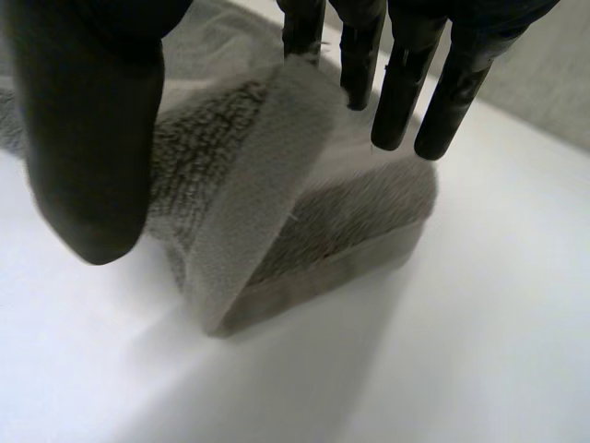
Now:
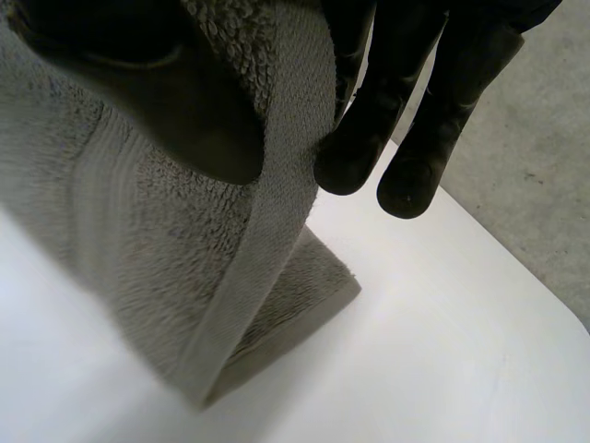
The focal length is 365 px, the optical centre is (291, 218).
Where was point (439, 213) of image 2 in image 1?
[572, 170]
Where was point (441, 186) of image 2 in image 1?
[553, 137]
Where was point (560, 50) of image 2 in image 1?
out of view
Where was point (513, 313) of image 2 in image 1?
out of view
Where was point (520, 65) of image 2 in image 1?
out of view
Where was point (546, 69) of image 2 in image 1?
out of view
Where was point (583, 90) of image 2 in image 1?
out of view
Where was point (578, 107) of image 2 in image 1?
out of view
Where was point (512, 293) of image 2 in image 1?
out of view
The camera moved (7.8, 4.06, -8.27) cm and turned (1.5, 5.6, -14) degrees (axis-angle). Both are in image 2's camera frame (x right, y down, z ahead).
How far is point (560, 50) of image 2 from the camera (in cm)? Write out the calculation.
Match in image 1: out of view, so can't triangulate
Depth by eye ≈ 49.3 cm
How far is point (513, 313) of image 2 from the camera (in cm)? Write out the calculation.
Match in image 1: out of view, so can't triangulate
Depth by eye ≈ 46.9 cm
